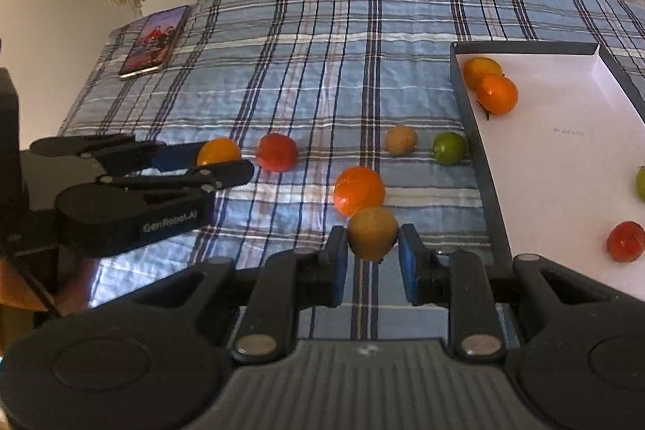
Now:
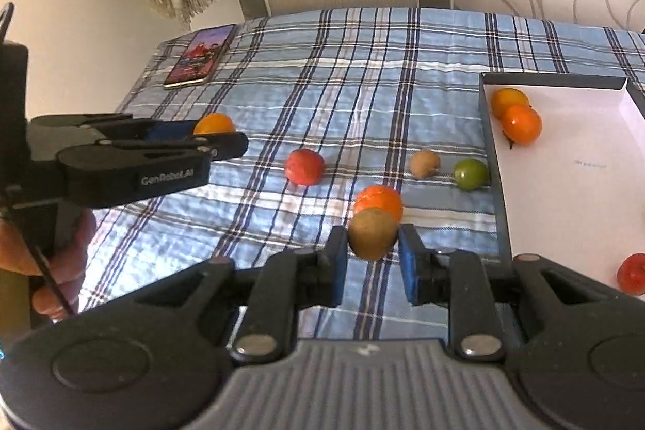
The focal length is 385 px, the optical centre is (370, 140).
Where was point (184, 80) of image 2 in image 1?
[139, 68]
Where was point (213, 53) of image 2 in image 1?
[167, 37]
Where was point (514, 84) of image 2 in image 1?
[486, 53]
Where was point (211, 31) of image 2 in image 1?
[163, 14]
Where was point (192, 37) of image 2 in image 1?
[144, 23]
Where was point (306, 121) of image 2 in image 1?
[271, 102]
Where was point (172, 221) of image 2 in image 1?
hidden
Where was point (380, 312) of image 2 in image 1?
[375, 300]
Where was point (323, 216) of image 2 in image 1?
[301, 204]
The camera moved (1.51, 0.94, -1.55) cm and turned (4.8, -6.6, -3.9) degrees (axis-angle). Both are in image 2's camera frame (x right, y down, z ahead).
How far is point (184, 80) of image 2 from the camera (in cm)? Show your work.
Match in image 1: (139, 68)
Lens distortion: too large to triangulate
Depth by eye ~ 49.2 cm
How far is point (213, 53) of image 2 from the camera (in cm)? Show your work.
Match in image 1: (167, 37)
Lens distortion: too large to triangulate
Depth by eye ~ 53.5 cm
